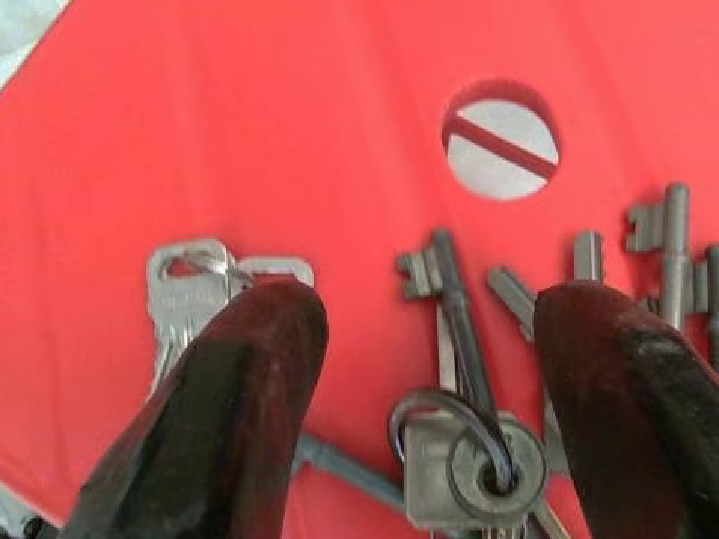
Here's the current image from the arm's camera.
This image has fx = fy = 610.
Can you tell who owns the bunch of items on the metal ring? No, I can't tell who owns them from the photo.
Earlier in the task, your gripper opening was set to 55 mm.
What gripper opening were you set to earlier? 55 mm.
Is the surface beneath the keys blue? No, it's red.
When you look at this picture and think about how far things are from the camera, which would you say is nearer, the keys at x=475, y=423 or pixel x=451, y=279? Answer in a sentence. The keys at x=475, y=423 is the nearer one.
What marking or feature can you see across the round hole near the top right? A diagonal red bar runs across the round hole.
